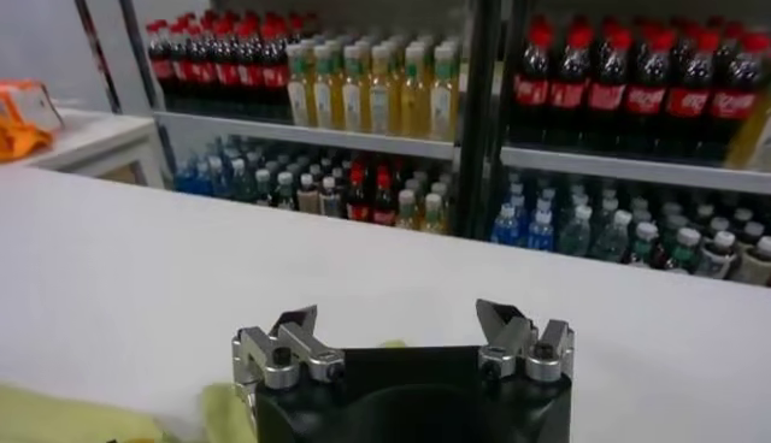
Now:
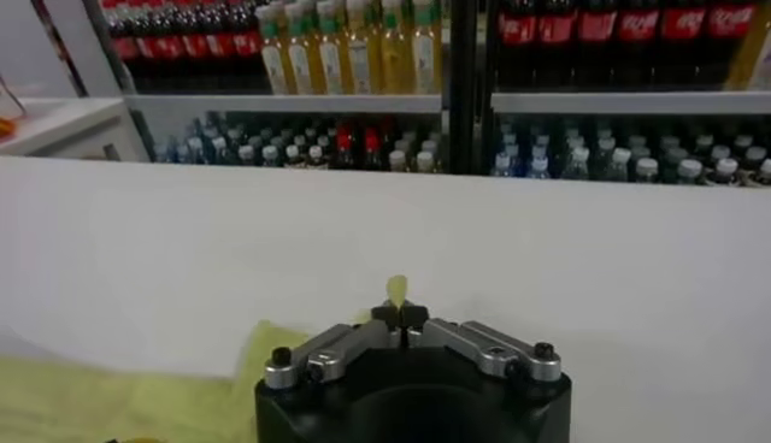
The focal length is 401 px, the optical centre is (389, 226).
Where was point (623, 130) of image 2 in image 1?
[627, 190]
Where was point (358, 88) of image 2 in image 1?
[375, 128]
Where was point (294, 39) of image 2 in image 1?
[320, 77]
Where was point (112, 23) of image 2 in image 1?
[152, 45]
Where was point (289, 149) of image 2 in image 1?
[304, 177]
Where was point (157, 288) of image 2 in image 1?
[171, 322]
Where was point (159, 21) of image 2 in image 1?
[196, 48]
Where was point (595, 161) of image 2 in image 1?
[598, 219]
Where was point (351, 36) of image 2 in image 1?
[373, 80]
